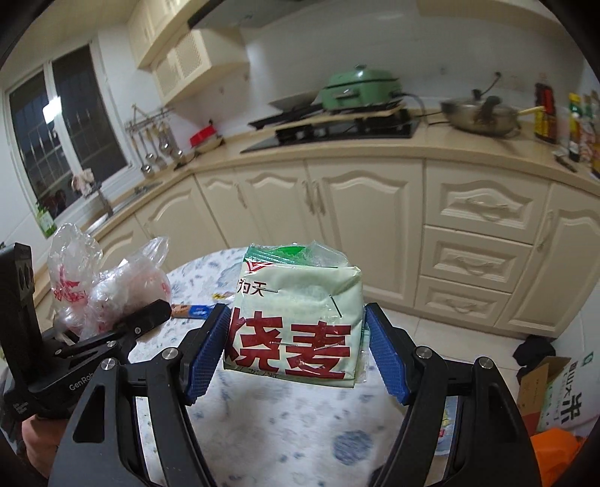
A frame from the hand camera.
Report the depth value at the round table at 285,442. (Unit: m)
It's roughly 0.167 meters from the lens.
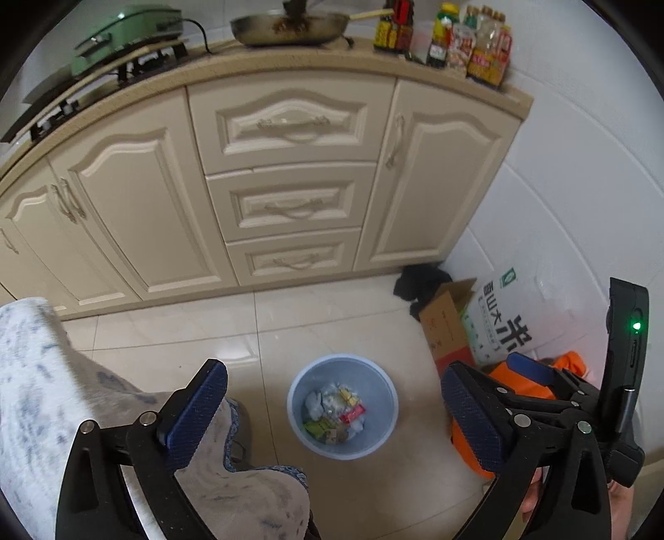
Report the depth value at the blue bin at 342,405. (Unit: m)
It's roughly 0.710 meters from the lens.
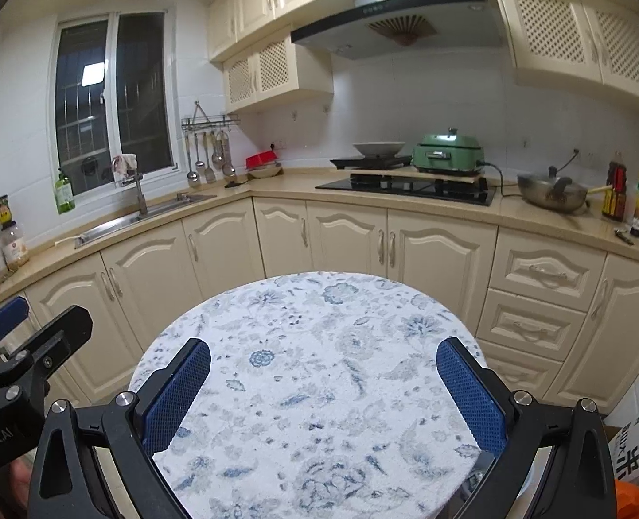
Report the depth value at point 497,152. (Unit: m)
It's roughly 0.984 meters from the lens.
